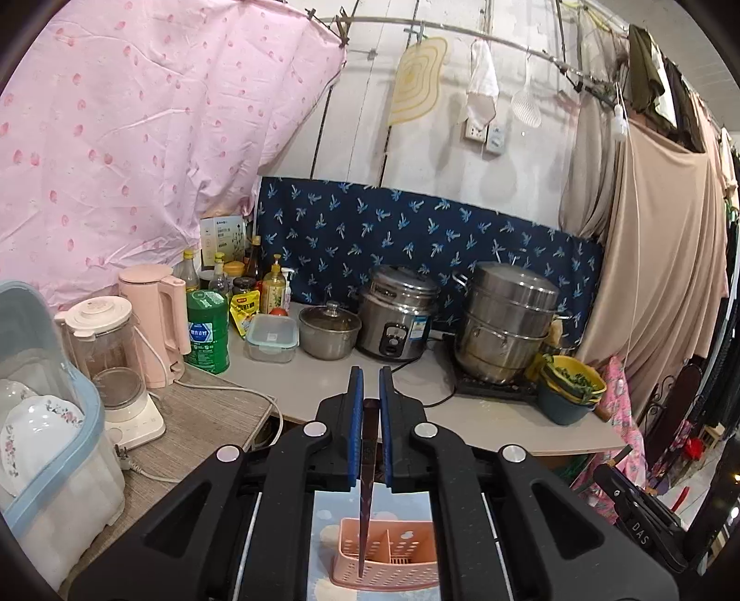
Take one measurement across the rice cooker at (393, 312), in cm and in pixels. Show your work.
True size ~ 22.1 cm
Endpoints: (360, 301), (430, 325)
Apparent size = sqrt((430 - 360)**2 + (325 - 301)**2) = 74 px
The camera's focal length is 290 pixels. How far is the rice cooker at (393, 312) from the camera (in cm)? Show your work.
Distance = focal length * true size / apparent size = 290 * 22.1 / 74 = 86.6 cm
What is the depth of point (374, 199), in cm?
99.0
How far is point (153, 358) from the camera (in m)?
0.439
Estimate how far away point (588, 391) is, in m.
0.580
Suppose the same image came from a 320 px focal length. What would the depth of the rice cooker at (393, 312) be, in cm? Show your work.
Distance = focal length * true size / apparent size = 320 * 22.1 / 74 = 95.6 cm
